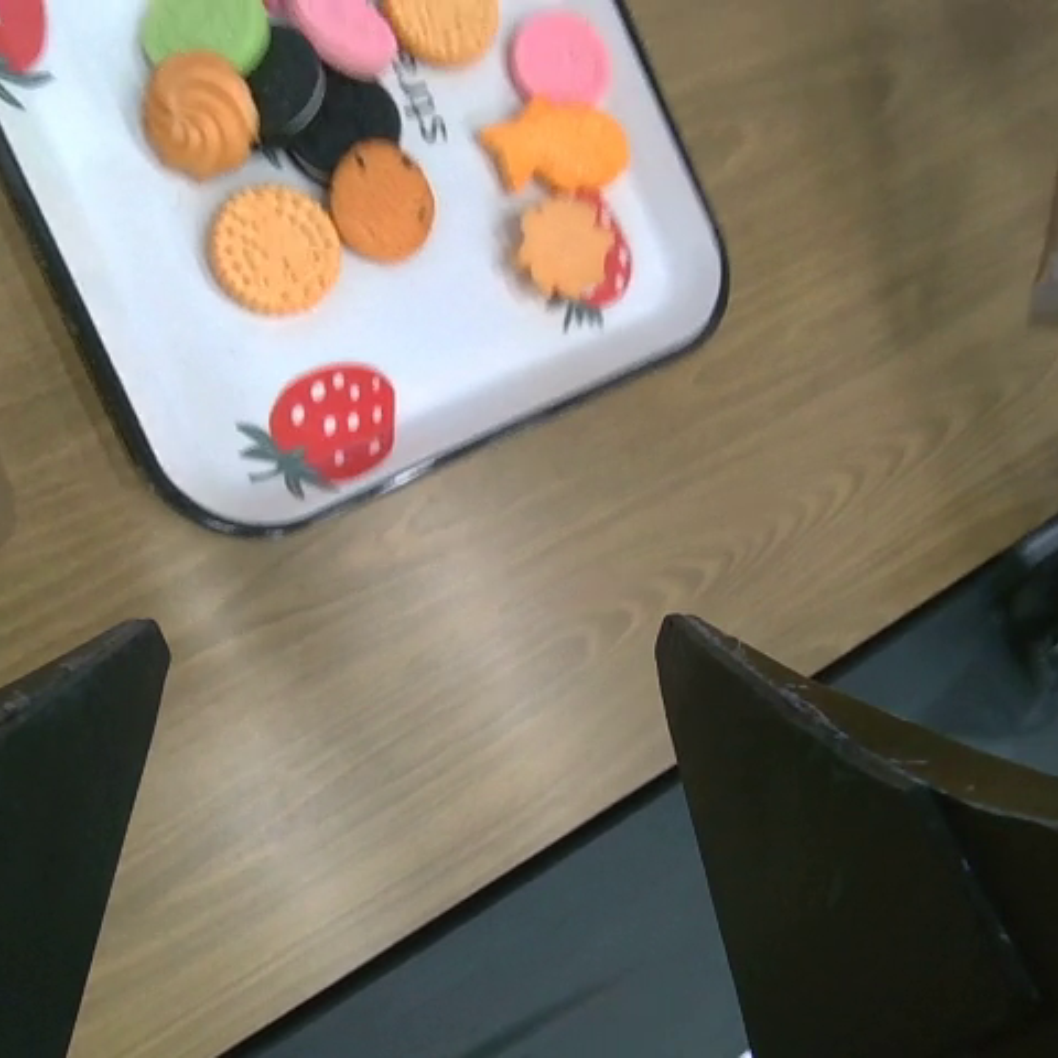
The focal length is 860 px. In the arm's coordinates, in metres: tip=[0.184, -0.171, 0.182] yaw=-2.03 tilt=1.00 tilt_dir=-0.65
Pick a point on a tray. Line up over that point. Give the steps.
Tray: at (466, 353)
Spot straight below the gripper: (274, 626)
Error right in the image ≈ 0.075 m
Error up in the image ≈ 0.110 m
Image right, in the arm's axes = (cos(yaw), sin(yaw)) = (cos(-2.03), sin(-2.03)) = (-0.443, -0.896)
Image up, in the arm's axes = (-sin(yaw), cos(yaw)) = (0.896, -0.443)
Move = error right × image right + error up × image up = 0.075 × (-0.443, -0.896) + 0.110 × (0.896, -0.443) = (0.065, -0.116) m
New position = tip + move = (0.184, -0.171) + (0.065, -0.116) = (0.249, -0.287) m
Distance to move = √(0.065² + (-0.116)²) = 0.133 m
Lined up before moving (within 0.02 m)? 0.133 ≥ 0.02, so no
